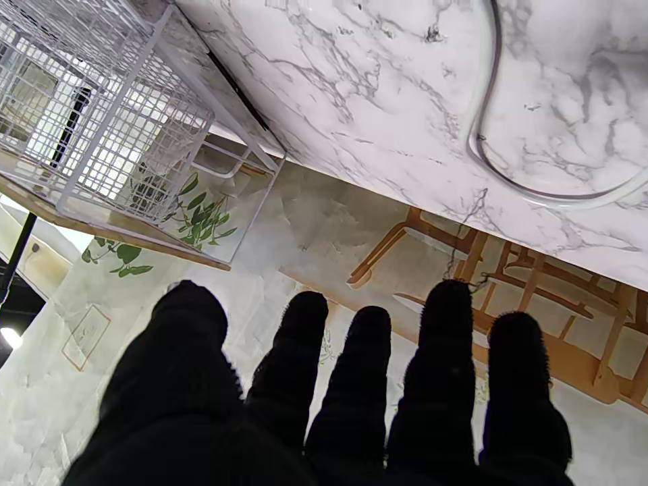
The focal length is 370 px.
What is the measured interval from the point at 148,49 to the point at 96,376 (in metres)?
0.750

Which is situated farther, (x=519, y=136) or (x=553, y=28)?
(x=519, y=136)

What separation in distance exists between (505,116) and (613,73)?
6.3 centimetres

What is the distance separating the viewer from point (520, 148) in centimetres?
23.4

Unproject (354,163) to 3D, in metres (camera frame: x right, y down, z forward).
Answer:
(0.035, -0.089, 0.421)

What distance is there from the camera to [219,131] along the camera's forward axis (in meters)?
0.591

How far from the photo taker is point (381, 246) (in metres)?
0.676

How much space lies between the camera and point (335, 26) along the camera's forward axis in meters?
0.214

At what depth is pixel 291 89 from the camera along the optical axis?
32.3 cm

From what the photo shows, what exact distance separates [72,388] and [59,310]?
21.1cm

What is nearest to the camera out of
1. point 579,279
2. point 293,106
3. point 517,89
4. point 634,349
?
point 517,89

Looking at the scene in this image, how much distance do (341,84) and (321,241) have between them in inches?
18.13

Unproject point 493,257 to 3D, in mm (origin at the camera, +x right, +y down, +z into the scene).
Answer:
(284, 25, 610)

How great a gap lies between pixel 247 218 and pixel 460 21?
26.90 inches

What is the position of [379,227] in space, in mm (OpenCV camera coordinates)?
(105, -28, 694)

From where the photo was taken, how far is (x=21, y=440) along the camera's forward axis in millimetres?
789

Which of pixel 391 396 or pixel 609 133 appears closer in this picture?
pixel 609 133

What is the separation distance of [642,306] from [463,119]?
1.698 feet

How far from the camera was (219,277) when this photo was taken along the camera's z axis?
2.509 feet

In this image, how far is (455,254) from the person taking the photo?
630mm

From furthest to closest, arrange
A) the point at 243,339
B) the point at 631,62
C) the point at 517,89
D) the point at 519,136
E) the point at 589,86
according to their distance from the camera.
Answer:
the point at 243,339
the point at 519,136
the point at 517,89
the point at 589,86
the point at 631,62

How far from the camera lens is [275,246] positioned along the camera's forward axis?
2.465ft

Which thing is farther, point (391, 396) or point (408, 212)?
point (408, 212)
